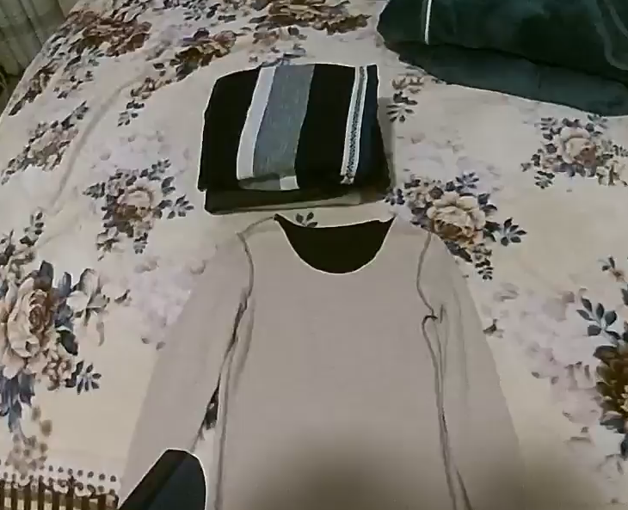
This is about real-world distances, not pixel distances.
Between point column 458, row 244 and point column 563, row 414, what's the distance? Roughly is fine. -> 21 cm.
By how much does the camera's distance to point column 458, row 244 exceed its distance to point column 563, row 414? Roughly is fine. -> 12 cm.
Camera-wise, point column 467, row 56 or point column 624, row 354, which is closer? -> Point column 624, row 354.
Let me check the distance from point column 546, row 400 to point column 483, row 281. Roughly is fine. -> 14 cm.
